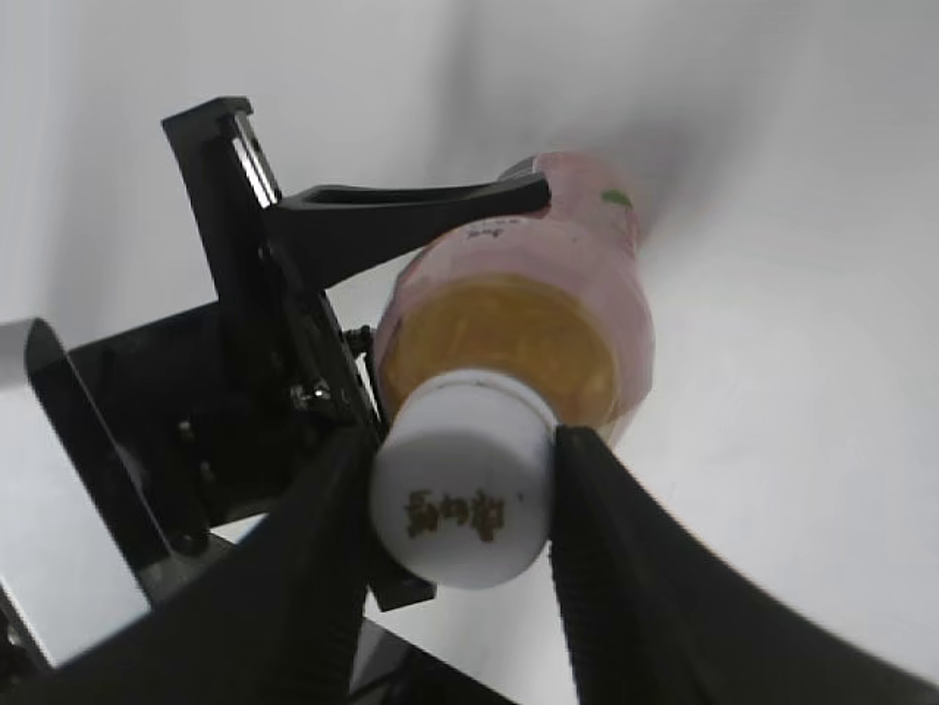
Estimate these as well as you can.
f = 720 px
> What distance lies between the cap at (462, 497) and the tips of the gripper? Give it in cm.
1.6
